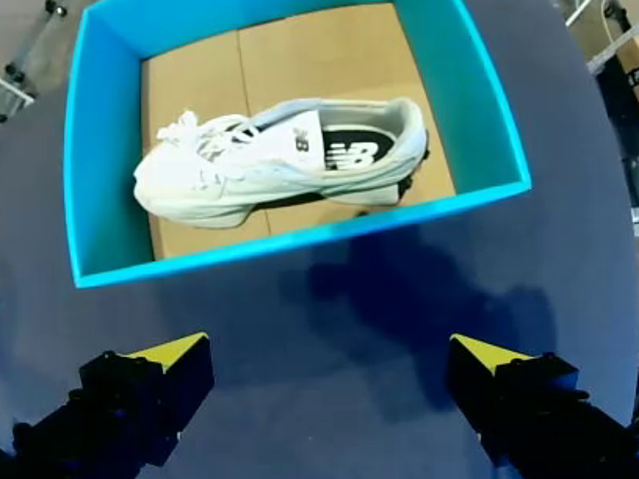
Find the depth of the surface at (442, 443). (in centimeters) Answer in JSON. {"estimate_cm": 34.0}
What's the depth of the surface at (320, 337) in this frame (centimeters)? Answer in JSON. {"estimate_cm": 34.9}
Hey, which is nearer the camera, the surface at (237, 190) or the surface at (547, 273)? Answer in JSON. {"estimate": "surface at (237, 190)"}
Can you tell me whether the surface at (213, 162) or the surface at (480, 8) is closer to the camera? Answer in JSON. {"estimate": "surface at (213, 162)"}
So how far is the surface at (237, 190) from the surface at (480, 8) (centimeters)? Answer in JSON. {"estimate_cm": 43.1}
I need the actual distance from the surface at (442, 443) to the surface at (193, 471), not the on-screen one. (in centimeters) Answer in JSON. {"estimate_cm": 33.5}
What's the straight distance from the surface at (320, 337) over to the surface at (547, 273) (centimeters)? Answer in JSON. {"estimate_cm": 29.0}
